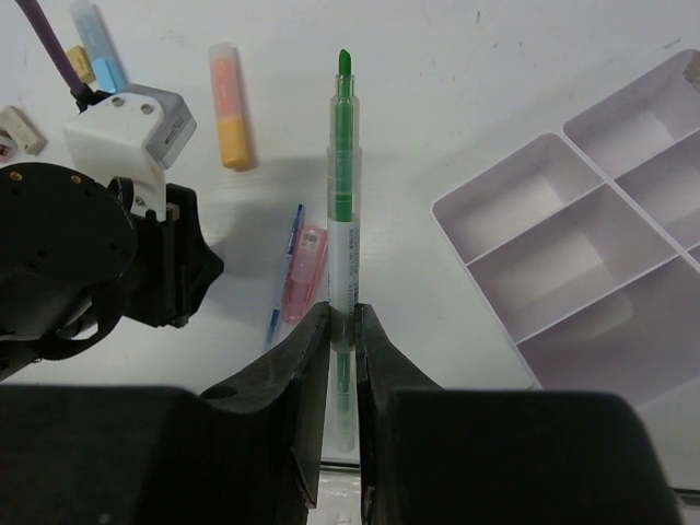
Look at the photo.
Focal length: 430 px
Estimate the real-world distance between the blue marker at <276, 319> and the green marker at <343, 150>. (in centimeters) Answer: They're about 27.4 centimeters apart.
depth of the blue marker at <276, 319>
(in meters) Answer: About 0.373 meters from the camera.
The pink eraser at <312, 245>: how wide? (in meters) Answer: Around 0.025 meters, I'd say.
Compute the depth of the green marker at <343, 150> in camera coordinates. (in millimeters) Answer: Maybe 121 millimeters.
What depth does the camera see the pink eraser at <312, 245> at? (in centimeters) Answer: Its depth is about 35.9 centimeters.
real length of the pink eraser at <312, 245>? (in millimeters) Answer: That's around 83 millimeters.
